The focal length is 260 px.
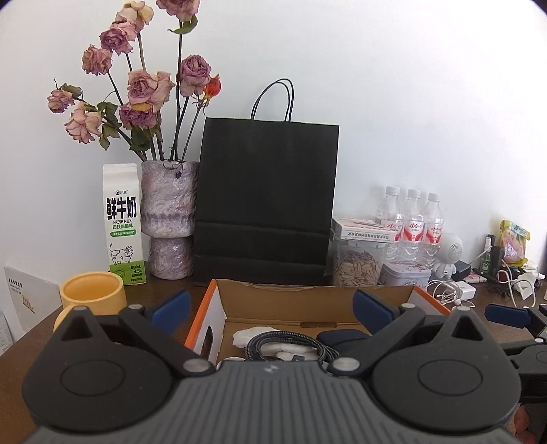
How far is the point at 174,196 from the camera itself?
45.4cm

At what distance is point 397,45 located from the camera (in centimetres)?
48.7

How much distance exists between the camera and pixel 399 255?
547mm

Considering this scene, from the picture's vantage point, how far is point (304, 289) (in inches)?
14.39

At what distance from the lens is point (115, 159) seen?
549 millimetres

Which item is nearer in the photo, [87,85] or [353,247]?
[353,247]

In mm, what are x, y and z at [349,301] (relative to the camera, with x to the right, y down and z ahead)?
(121, 113, 374)

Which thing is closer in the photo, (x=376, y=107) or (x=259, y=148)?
(x=259, y=148)

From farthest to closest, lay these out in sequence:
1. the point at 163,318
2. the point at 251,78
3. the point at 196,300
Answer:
the point at 251,78 → the point at 196,300 → the point at 163,318

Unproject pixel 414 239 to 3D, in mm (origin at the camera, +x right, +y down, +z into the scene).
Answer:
(338, 26, 538)

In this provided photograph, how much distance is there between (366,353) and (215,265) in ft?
1.467

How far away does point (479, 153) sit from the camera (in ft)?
1.781

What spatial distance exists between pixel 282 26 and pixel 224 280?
0.594m

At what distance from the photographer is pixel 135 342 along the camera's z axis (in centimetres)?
7.3

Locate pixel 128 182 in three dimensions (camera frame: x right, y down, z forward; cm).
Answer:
(-26.4, -8.4, 41.2)

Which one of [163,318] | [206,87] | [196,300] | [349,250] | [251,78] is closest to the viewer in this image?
[163,318]

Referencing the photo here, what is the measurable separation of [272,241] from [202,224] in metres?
0.137

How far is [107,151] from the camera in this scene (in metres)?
0.544

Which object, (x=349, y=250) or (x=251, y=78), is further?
(x=251, y=78)

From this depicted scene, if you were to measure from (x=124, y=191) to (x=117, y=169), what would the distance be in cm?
5.3

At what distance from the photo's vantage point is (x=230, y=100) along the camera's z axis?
0.526m

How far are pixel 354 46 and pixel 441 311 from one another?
1.993 feet

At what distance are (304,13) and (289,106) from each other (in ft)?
0.963
